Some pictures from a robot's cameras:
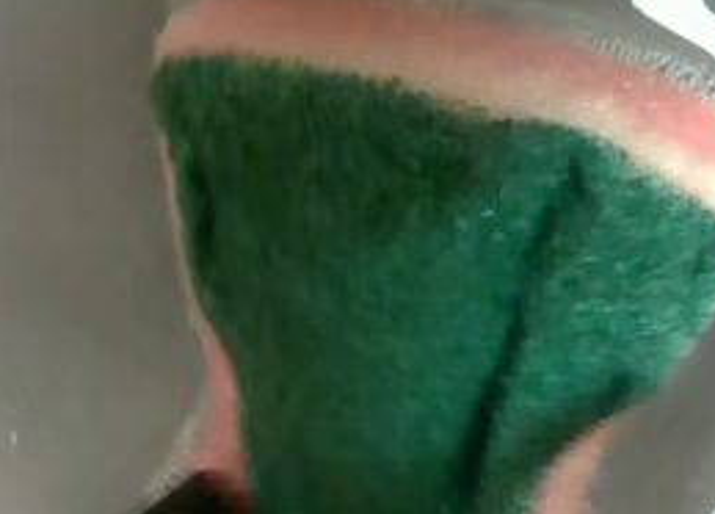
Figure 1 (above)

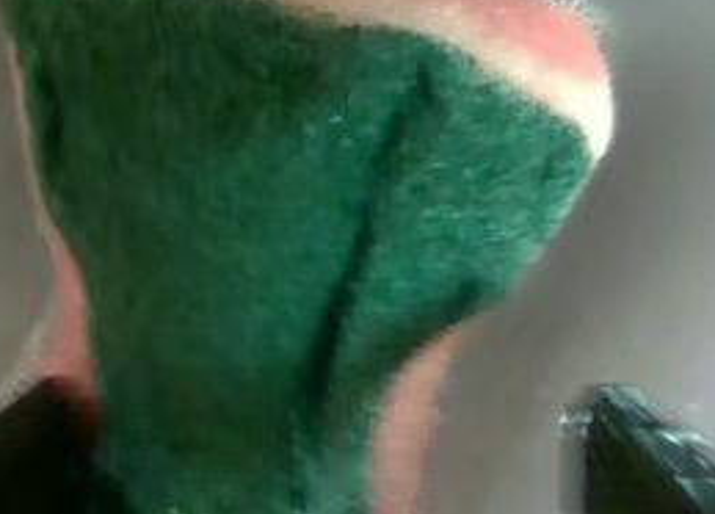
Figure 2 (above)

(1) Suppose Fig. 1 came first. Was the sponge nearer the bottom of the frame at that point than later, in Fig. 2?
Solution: yes
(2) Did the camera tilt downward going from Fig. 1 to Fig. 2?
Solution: yes
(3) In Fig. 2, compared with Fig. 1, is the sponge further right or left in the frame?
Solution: left
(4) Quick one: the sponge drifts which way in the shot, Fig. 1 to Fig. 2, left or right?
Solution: left
